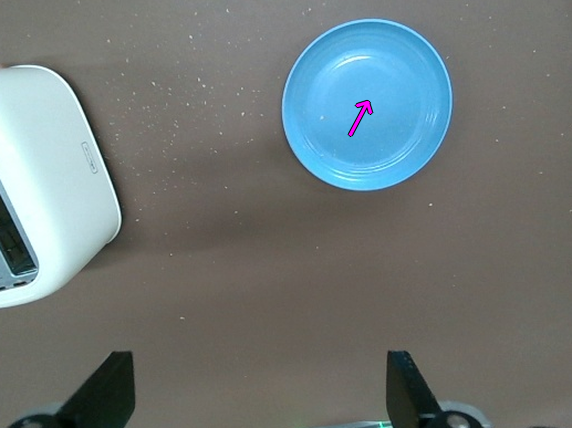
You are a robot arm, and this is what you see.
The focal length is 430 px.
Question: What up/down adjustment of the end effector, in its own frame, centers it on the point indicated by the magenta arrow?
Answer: 145 millimeters up

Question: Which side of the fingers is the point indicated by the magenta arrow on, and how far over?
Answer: 103 millimeters to the right

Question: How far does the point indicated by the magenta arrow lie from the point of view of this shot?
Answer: 512 millimeters

